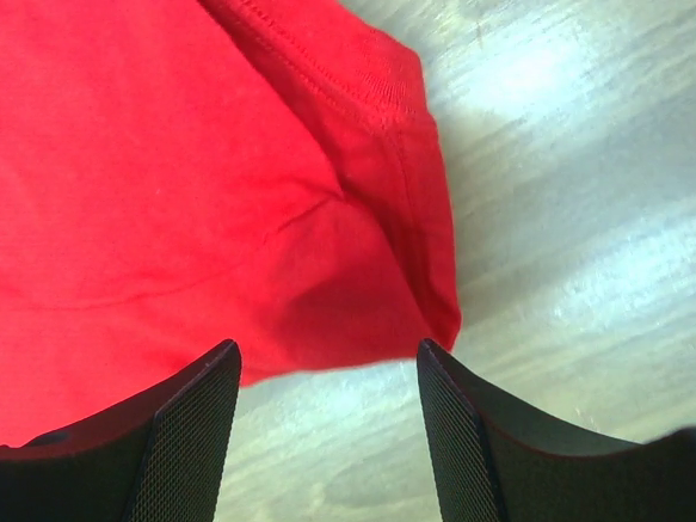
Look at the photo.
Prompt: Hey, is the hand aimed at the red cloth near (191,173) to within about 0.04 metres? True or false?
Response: False

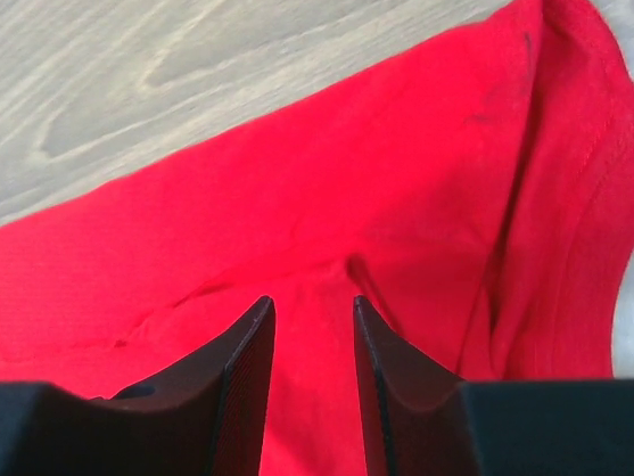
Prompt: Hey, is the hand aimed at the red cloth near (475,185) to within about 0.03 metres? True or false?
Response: False

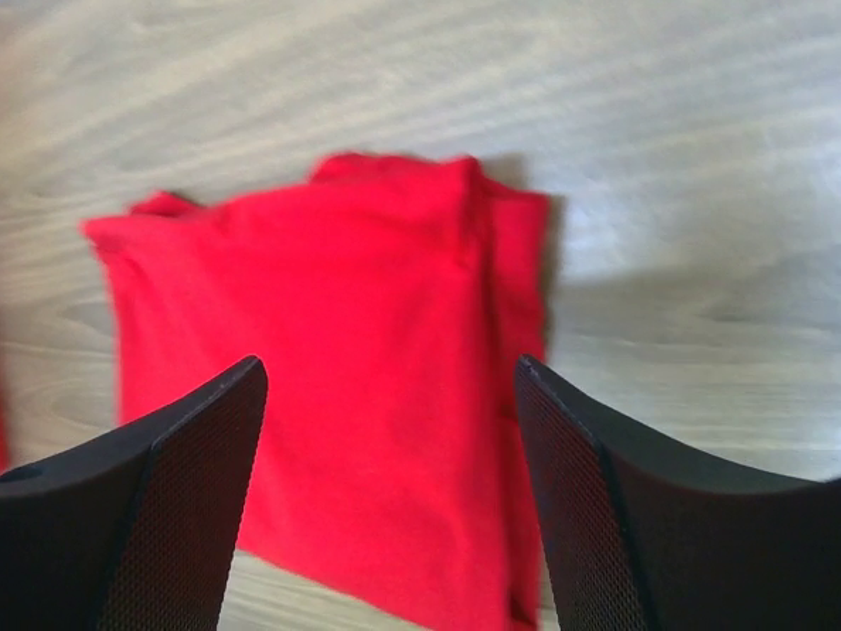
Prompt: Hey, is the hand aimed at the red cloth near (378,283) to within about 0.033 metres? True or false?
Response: False

